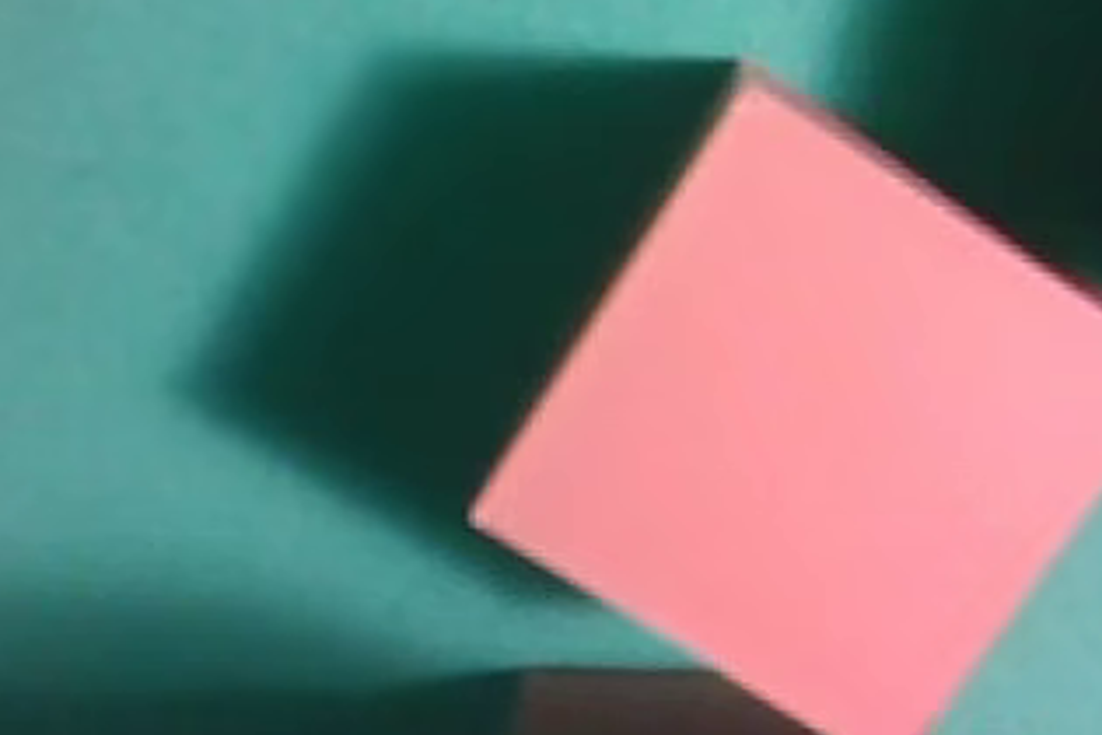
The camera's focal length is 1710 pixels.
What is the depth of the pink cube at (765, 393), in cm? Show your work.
True span ≈ 3.0 cm
Edges: (605, 292), (1043, 569)
Span in pixels = √((1043 - 605)² + (569 - 292)²) = 518 px
Distance = focal length × true span / span in pixels = 1710 × 3.0 / 518 = 9.9 cm
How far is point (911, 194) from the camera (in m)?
0.097
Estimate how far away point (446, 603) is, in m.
0.133
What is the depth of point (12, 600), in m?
0.133
